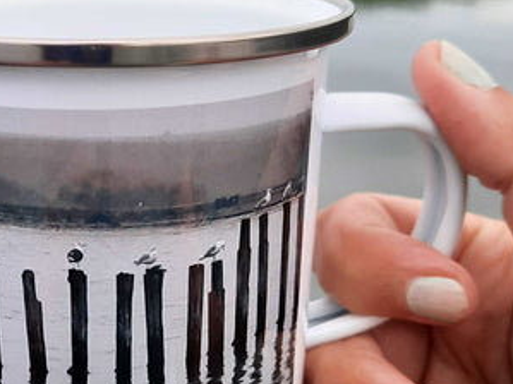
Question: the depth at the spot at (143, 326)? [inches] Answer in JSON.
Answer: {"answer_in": 8.1}

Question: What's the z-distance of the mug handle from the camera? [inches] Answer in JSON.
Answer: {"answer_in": 10.5}

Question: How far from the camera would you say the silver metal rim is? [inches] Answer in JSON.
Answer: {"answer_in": 7.4}

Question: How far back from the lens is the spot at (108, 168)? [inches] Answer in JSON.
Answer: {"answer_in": 7.8}

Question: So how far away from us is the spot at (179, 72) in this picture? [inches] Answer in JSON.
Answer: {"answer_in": 7.6}

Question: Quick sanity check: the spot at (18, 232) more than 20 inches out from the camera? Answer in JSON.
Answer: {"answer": false}

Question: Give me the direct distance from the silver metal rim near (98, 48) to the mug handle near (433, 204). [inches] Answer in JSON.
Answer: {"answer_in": 4.3}

